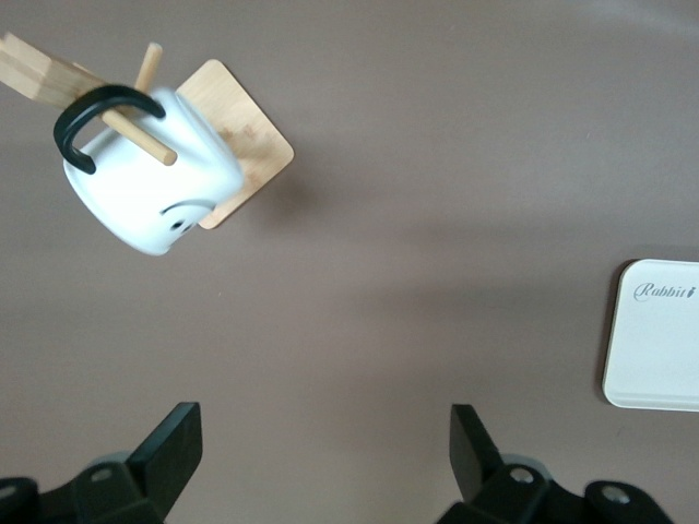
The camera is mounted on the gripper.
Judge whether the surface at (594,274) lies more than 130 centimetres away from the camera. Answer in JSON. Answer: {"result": false}
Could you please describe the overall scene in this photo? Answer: The photo looks down on a plain grey-brown surface with a wooden stand at the upper left and a flat white object with rounded corners at the right edge. A mug hangs from the stand, and two dark gripper fingers reach in from the bottom.
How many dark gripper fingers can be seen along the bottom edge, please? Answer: There are two gripper fingers.
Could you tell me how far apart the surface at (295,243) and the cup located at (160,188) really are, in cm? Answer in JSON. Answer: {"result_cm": 30.3}
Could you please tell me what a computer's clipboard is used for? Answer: It temporarily holds copied or cut data so it can be pasted elsewhere.
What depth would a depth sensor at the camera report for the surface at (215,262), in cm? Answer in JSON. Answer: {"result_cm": 58.3}
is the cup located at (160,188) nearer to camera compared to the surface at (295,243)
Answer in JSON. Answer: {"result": true}
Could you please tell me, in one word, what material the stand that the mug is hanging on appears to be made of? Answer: Wood
